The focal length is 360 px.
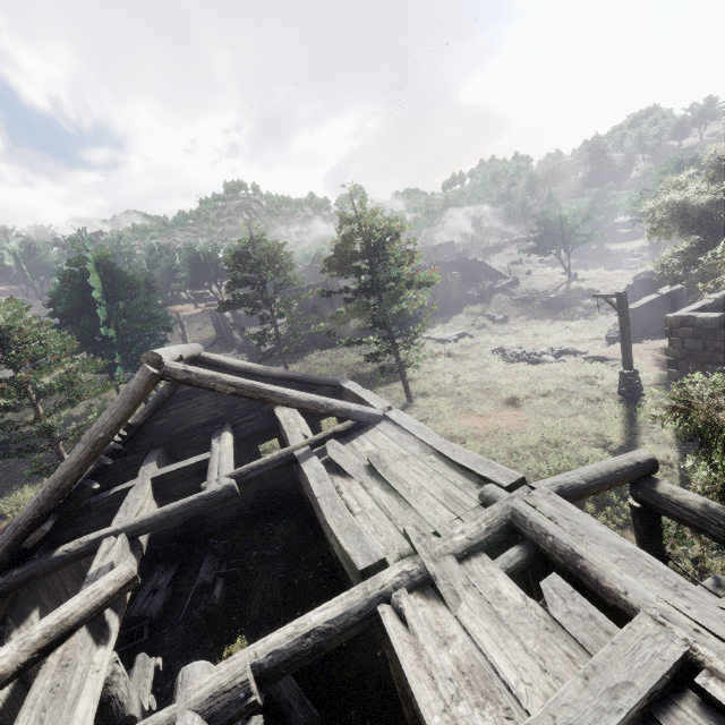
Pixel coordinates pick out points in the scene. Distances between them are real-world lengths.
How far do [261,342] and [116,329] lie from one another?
29.1ft

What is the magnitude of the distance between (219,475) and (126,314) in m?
20.4

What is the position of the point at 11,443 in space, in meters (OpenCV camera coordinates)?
(-13.95, 3.22, 14.42)

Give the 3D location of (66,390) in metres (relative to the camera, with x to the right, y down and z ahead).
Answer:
(-12.25, 1.15, 14.99)

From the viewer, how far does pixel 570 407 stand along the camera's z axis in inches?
663

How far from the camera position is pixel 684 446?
41.4 ft

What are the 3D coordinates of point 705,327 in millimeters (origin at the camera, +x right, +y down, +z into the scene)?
(11218, -1131, 11867)

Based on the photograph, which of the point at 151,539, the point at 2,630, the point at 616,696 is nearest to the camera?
the point at 616,696

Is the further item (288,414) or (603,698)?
(288,414)

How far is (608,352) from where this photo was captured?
74.0ft

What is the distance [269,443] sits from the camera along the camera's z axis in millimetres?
18312

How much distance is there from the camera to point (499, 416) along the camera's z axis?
56.3 feet

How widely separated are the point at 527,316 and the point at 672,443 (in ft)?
83.0

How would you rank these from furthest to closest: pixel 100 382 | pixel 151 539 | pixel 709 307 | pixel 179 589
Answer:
1. pixel 100 382
2. pixel 709 307
3. pixel 151 539
4. pixel 179 589

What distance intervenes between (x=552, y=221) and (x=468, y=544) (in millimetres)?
49710

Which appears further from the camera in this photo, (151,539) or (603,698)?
(151,539)

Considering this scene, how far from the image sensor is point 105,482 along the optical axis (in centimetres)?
1130

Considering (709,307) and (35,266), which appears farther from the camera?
(35,266)

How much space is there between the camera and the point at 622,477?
223 inches

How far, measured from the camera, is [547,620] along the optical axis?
372 cm

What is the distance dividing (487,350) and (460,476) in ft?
75.8

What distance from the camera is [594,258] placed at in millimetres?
72750

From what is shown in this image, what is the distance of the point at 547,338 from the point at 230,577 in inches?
1110
